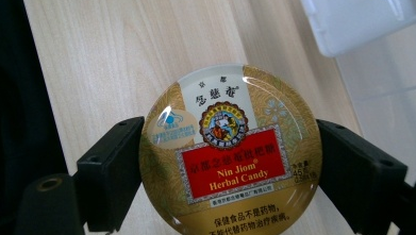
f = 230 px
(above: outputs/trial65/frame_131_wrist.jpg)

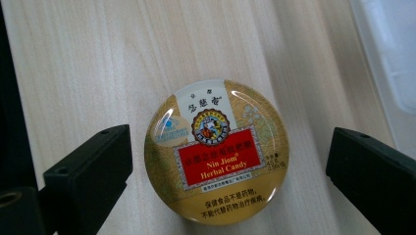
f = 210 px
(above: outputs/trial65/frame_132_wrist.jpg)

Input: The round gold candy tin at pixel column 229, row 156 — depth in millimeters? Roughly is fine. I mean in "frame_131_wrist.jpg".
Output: 76 millimetres
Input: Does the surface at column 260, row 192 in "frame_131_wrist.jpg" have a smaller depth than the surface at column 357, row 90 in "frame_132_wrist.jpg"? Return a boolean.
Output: true
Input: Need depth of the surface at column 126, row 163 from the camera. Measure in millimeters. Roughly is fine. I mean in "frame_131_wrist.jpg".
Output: 74 millimetres
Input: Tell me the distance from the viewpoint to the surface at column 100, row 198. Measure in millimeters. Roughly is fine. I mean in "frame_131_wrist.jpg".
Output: 63 millimetres
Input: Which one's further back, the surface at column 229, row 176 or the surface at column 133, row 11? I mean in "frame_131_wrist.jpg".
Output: the surface at column 133, row 11
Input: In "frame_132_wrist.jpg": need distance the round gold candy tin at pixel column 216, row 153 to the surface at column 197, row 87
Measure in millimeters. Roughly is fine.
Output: 34 millimetres
